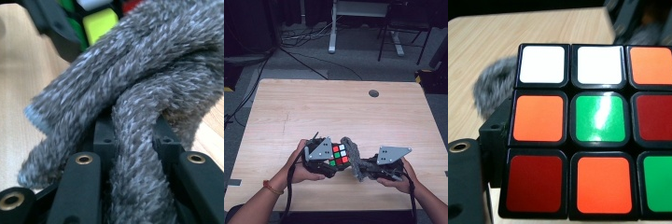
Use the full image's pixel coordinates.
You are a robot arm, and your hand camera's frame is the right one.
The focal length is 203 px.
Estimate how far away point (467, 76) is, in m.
0.372
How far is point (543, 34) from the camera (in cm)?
43.6
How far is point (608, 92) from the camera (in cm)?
7.7
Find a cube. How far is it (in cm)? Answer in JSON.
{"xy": [601, 131], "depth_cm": 7.2}
